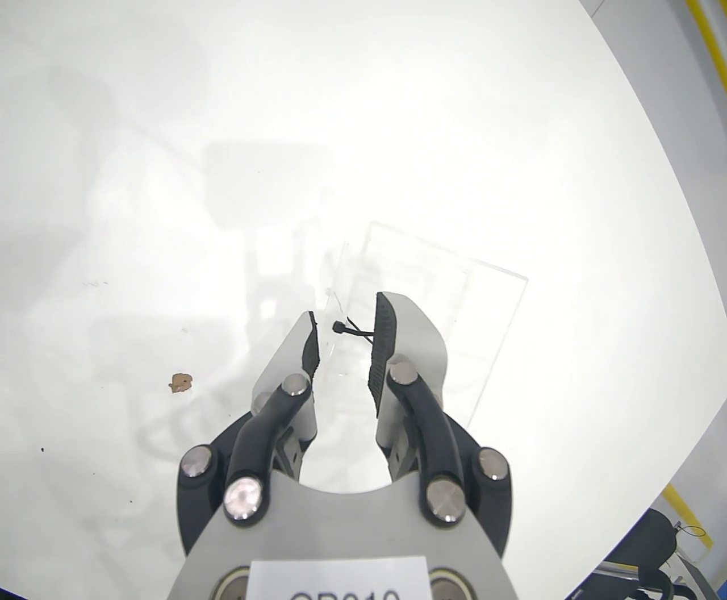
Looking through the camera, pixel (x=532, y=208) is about 18.9 centimeters away.
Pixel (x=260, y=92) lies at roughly 14.3 centimeters from the camera.
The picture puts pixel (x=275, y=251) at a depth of 16.0 centimeters.
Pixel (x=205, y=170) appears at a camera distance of 14.4 centimeters.
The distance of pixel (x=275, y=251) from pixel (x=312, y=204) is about 3.5 centimeters.
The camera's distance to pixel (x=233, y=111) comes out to 14.2 centimeters.
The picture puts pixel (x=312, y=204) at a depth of 15.9 centimeters.
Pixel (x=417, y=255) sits 17.8 centimeters from the camera.
